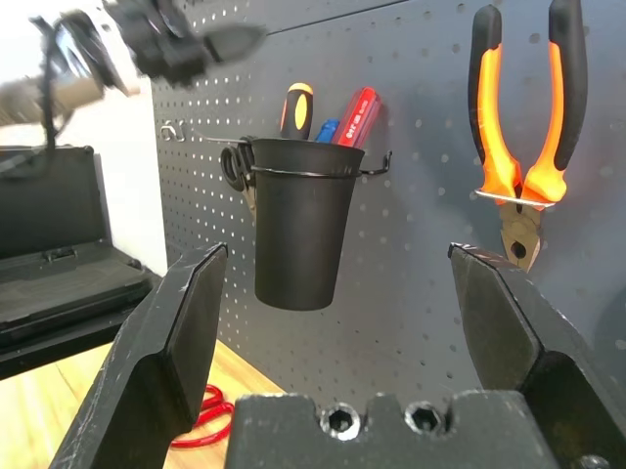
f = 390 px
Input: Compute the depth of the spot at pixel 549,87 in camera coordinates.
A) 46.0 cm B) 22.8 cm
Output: B
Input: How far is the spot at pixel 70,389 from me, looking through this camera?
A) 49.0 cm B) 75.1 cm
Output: A
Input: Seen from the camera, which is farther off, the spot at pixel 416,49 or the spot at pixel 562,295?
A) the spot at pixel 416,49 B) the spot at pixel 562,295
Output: A
